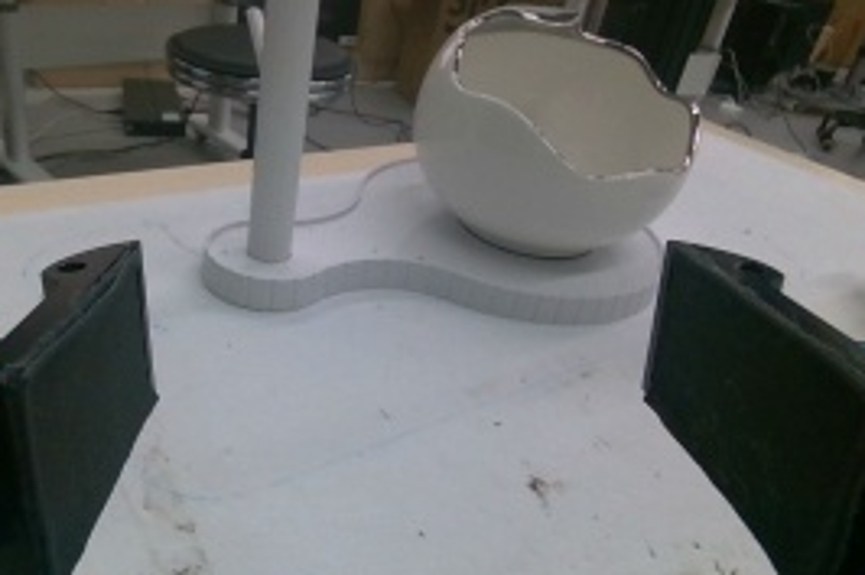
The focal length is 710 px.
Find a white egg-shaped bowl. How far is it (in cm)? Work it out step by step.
Position in the image: (554, 177)
Edges: (427, 73), (666, 204)
Size in pixels = sqrt((666 - 427)^2 + (204 - 73)^2) = 273 px
Actual size: about 12.6 cm
Distance from the camera = focal length * actual size / size in pixels = 710 * 12.6 / 273 = 32.8 cm
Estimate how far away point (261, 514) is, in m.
0.212
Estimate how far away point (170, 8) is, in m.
1.868
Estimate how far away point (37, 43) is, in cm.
172.7
